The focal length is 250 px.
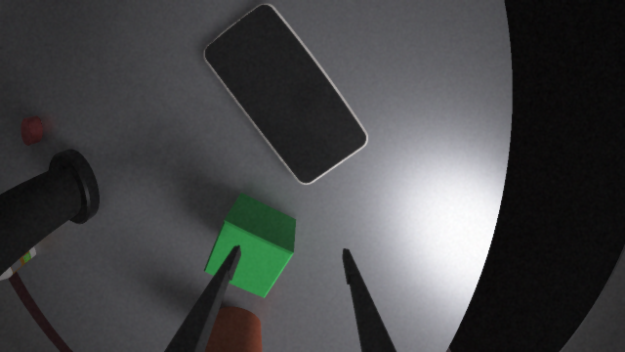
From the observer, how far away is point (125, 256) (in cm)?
23.8

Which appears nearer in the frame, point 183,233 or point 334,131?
point 334,131

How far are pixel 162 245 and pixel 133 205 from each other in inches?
2.17

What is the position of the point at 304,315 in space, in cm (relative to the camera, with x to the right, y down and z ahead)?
(-1.0, 16.6, 26.5)

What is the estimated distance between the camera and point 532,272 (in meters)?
0.318

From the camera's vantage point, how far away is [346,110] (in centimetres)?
18.7

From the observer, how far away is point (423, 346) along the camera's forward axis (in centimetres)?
30.4

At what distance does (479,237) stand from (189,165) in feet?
1.040

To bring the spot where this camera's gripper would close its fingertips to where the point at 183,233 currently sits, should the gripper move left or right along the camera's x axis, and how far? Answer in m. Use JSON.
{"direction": "left", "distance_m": 0.119}

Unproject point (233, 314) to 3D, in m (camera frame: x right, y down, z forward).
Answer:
(-0.091, 0.158, 0.245)

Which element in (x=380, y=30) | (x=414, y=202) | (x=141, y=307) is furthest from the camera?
(x=141, y=307)

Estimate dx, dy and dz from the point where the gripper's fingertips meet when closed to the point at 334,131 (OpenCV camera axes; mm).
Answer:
(31, -84, 38)

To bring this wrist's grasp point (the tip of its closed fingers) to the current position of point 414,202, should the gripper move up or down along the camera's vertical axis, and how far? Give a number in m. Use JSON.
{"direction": "up", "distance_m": 0.023}

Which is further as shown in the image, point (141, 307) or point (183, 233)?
point (141, 307)

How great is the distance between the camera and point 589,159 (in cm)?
19.8

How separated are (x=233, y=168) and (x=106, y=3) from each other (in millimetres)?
230

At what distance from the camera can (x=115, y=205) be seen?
0.216 m

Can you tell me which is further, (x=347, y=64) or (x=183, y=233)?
(x=183, y=233)

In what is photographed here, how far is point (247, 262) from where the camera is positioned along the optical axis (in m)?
0.173

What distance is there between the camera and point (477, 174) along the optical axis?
8.48 inches

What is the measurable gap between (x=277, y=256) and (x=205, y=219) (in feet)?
0.312

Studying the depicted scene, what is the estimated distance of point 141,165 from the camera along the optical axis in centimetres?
20.4

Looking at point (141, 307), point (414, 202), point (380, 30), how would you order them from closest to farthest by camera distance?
point (380, 30)
point (414, 202)
point (141, 307)

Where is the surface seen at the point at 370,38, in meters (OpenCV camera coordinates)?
(0.047, -0.111, 0.177)

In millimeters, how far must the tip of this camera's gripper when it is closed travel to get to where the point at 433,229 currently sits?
159

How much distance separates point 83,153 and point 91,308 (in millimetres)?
312
